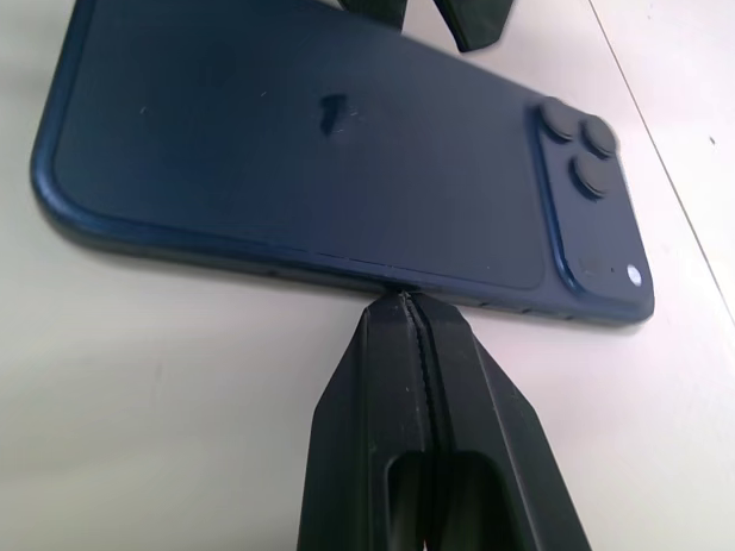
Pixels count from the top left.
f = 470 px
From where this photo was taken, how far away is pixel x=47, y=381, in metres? 0.075 m
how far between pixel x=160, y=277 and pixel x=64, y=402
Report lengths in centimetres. 2.5 cm
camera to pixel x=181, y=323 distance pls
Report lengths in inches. 3.3 in
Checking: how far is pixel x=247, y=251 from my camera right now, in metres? 0.085 m
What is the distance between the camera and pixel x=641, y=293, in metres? 0.136 m
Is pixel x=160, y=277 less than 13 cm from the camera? Yes
